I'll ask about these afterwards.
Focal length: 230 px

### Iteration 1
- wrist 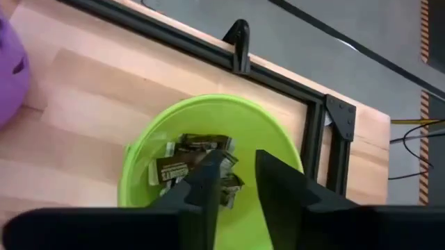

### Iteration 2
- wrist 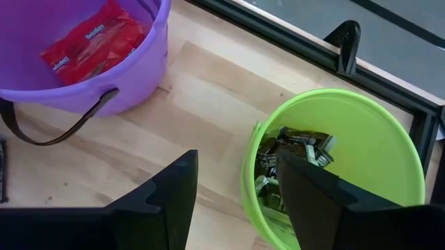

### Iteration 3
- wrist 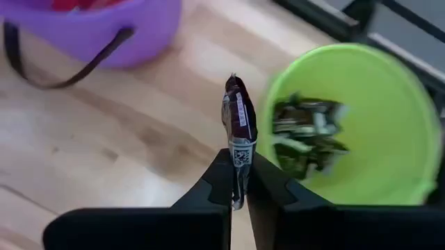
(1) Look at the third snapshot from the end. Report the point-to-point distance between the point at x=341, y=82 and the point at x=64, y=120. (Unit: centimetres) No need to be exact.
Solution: roughly 171 cm
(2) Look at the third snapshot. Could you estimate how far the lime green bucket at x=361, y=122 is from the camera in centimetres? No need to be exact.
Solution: I'd say 25 cm.
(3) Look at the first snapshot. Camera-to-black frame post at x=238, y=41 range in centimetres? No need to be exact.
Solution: About 31 cm.
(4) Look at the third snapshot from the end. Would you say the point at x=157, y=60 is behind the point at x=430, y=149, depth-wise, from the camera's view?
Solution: no
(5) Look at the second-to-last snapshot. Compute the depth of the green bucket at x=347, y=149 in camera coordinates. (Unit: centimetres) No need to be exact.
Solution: The camera is 25 cm from the green bucket at x=347, y=149.
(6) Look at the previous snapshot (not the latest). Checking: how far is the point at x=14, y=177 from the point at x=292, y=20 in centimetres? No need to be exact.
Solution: Looks like 140 cm.
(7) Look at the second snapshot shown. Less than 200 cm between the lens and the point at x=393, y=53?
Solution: yes
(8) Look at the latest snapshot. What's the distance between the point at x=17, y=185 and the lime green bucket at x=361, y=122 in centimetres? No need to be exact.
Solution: approx 38 cm
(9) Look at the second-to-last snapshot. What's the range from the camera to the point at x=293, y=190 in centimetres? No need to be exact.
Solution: Roughly 9 cm.
